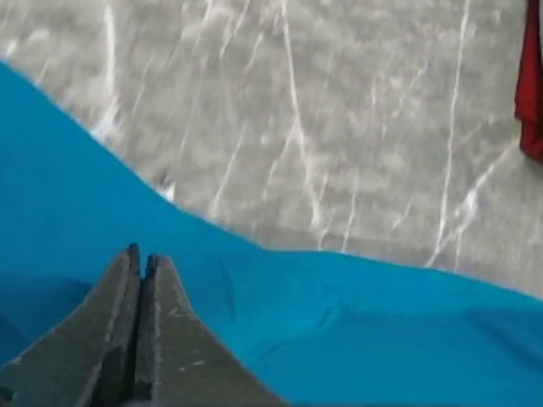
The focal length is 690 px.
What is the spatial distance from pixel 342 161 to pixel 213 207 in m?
0.094

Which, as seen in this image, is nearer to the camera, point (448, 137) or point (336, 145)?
point (336, 145)

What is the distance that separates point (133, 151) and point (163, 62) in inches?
1.79

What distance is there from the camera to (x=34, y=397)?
72 millimetres

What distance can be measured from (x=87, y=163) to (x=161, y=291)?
15.8 cm

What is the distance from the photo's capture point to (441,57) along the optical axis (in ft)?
1.507

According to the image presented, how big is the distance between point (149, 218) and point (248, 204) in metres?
0.069

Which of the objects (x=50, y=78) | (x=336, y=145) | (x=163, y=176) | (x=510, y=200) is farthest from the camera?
(x=510, y=200)

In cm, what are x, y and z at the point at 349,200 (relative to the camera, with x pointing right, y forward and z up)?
(4.1, 38.7, 0.2)

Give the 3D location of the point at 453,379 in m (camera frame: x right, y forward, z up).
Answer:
(0.100, 0.405, -0.098)

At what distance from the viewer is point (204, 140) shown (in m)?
0.324

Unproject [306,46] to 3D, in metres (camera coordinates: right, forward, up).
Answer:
(0.018, 0.377, 0.084)

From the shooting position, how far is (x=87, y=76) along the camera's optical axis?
28.5 cm

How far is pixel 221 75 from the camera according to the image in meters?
0.335

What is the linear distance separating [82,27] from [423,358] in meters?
0.248

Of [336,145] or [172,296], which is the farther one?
[336,145]

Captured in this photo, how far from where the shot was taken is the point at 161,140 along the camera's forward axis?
307 mm

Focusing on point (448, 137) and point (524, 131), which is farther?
point (524, 131)

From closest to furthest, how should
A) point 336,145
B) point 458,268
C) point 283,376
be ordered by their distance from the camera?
point 283,376
point 336,145
point 458,268

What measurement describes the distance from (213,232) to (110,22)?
0.337ft

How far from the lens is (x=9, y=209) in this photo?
9.36 inches

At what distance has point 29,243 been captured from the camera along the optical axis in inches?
9.51

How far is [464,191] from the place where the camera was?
0.460 metres
